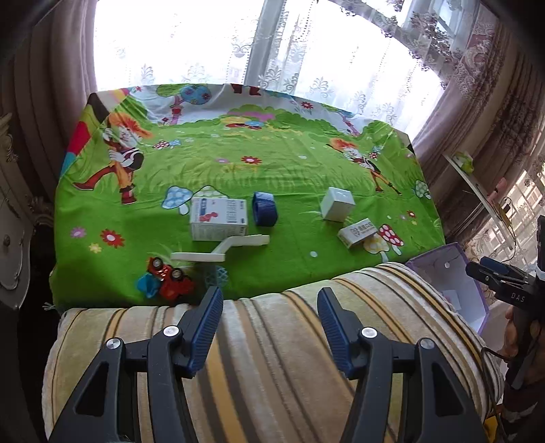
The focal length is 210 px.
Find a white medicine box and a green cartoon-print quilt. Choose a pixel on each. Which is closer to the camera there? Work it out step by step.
White medicine box: pixel (337, 203), depth ≈ 30.8 cm
Green cartoon-print quilt: pixel (165, 145), depth ≈ 37.6 cm
Compare the depths: 30.8 < 37.6
Closer to the camera: white medicine box
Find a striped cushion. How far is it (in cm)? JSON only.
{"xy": [269, 382], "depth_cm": 11.5}
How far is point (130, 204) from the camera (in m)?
0.267
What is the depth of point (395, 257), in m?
0.327
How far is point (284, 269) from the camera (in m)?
0.265
